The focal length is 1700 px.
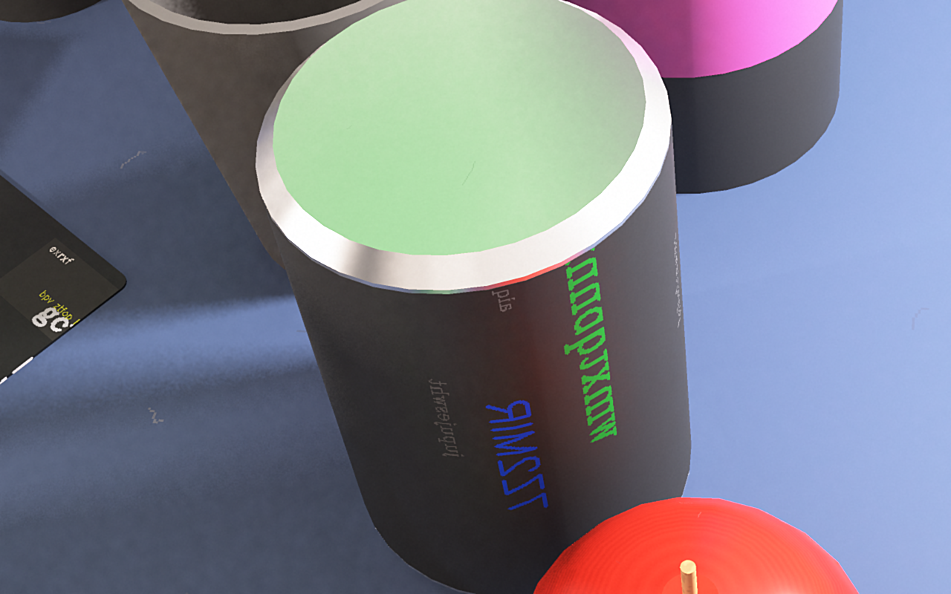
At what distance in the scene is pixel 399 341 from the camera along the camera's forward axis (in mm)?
291

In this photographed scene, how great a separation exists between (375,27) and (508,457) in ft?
0.274

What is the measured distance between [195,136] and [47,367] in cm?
8.2

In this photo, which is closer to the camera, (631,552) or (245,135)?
(631,552)

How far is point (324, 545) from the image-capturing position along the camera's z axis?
37.5 cm

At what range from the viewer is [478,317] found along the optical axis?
283mm

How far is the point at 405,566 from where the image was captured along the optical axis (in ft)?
1.209

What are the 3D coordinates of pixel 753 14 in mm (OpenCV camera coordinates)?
(63, -64, 384)

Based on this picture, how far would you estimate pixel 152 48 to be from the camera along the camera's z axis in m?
0.368

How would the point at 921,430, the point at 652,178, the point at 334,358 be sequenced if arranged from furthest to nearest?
the point at 921,430
the point at 334,358
the point at 652,178

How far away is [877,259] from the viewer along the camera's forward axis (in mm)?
405

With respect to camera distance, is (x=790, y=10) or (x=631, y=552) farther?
(x=790, y=10)

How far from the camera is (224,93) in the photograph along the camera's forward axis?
361 millimetres

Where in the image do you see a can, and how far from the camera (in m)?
[487,275], 0.277 m

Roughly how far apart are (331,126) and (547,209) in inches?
1.76

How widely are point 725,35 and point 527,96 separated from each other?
0.104 meters

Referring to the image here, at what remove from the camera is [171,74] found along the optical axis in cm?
37.1

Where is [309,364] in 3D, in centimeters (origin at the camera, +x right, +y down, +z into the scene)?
(-4.0, 1.6, 40.8)
